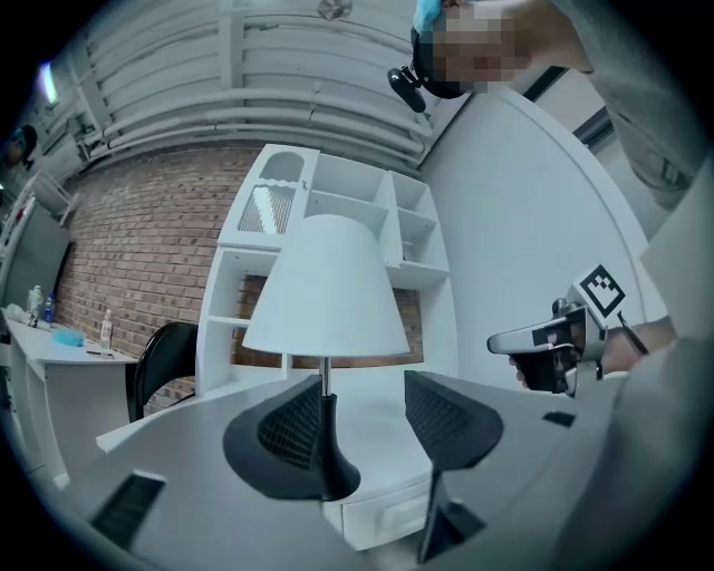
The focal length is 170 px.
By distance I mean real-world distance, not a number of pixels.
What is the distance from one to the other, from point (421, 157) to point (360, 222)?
1090 mm

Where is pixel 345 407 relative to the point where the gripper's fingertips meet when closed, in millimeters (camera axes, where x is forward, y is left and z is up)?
(414, 57, -377)

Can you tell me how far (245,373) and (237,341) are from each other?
0.17 metres

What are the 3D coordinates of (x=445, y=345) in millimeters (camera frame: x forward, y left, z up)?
(746, -423, -284)

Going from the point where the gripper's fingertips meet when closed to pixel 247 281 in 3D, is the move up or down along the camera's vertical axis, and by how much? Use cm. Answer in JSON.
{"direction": "up", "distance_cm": 8.1}

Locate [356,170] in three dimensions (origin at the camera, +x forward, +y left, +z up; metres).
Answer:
(0.869, 0.015, 0.686)

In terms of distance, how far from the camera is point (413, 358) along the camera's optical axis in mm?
922

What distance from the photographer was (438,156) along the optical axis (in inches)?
49.52

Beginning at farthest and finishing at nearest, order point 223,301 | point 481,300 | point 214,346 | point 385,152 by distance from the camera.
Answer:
point 385,152
point 481,300
point 223,301
point 214,346

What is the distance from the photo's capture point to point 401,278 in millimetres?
811

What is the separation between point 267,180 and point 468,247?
1.22m

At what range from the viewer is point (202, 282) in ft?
2.27

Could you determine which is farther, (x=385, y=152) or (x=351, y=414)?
(x=385, y=152)

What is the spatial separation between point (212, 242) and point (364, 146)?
58.10 inches

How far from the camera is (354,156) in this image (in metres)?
1.29

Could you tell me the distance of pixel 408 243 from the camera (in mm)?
1055

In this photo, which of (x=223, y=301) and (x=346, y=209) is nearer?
(x=223, y=301)

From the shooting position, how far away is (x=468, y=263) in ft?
3.29

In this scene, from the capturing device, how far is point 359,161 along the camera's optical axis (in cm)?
129.8

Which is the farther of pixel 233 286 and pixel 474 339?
pixel 474 339

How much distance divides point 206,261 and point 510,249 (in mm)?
1652

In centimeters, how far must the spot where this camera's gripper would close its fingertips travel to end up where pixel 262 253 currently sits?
57.1

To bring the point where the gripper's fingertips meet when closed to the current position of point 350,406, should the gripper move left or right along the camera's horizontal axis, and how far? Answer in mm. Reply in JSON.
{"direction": "left", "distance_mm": 37}

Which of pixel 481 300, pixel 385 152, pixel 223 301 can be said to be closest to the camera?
pixel 223 301

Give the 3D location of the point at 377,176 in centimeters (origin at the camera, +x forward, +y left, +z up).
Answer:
(91.2, -11.3, 67.1)

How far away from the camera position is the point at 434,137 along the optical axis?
1.18 metres

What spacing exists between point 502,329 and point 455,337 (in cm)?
33.2
